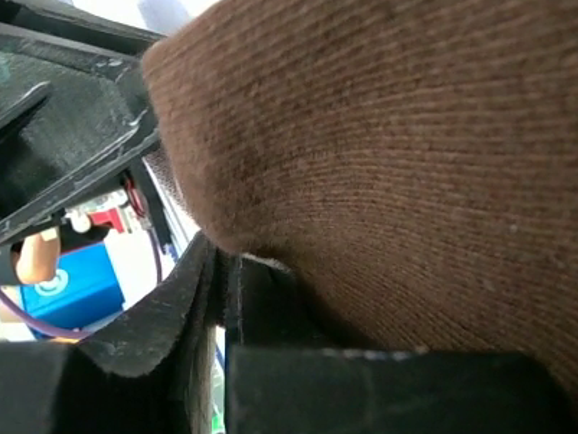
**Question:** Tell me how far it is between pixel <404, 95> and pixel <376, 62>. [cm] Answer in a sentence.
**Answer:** The straight-line distance between pixel <404, 95> and pixel <376, 62> is 0.5 centimeters.

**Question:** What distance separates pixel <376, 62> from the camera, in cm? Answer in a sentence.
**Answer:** Measured from the camera, pixel <376, 62> is 6.3 centimeters away.

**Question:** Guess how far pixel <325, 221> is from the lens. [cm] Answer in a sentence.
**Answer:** Pixel <325, 221> is at a depth of 8.8 centimeters.

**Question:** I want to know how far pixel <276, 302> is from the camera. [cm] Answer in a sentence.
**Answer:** The distance from the camera to pixel <276, 302> is 9.7 centimeters.

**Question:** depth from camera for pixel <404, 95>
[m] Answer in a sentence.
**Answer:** Relative to the camera, pixel <404, 95> sits at a depth of 0.063 meters.

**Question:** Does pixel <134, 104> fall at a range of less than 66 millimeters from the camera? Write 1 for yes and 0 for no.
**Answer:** 0

